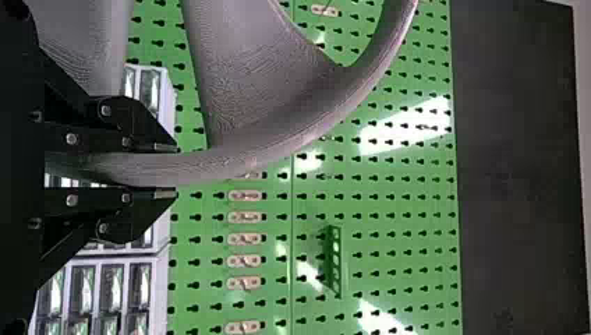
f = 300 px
How far back from the lens is the point at [152, 261] (cm)? Leave out the unit.
50.5

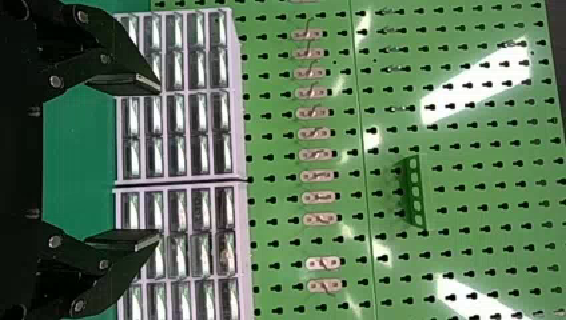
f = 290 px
How far back from the lens is the point at [154, 99] (cm)? Leave out the unit.
53.1

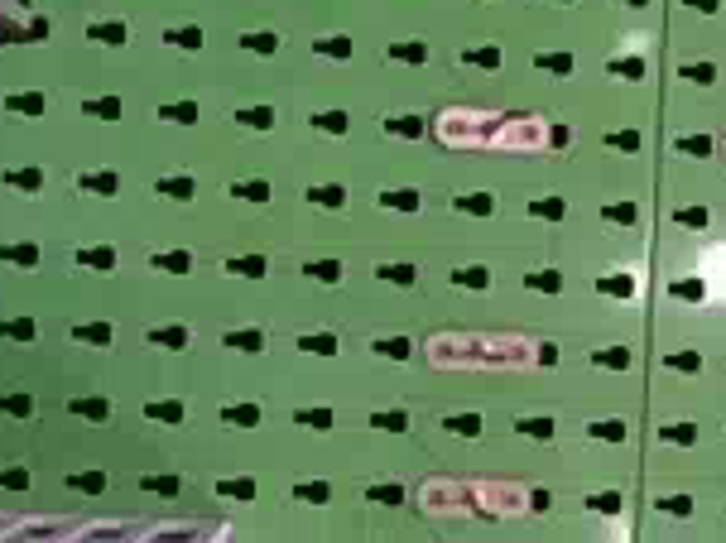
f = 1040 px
How far back from the lens is the point at [617, 444] (cm)? Leave out the unit.
68.5

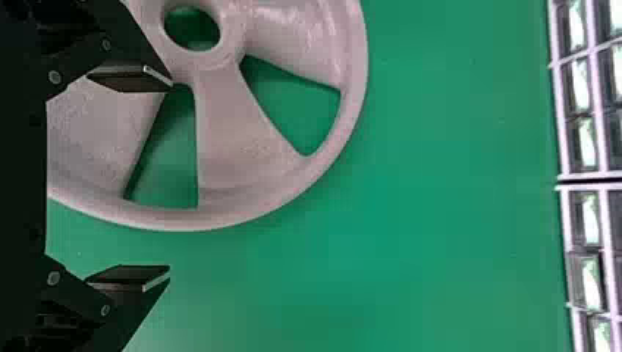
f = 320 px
How far back from the lens is the point at [250, 266] (cm)? Leave out the unit.
28.0

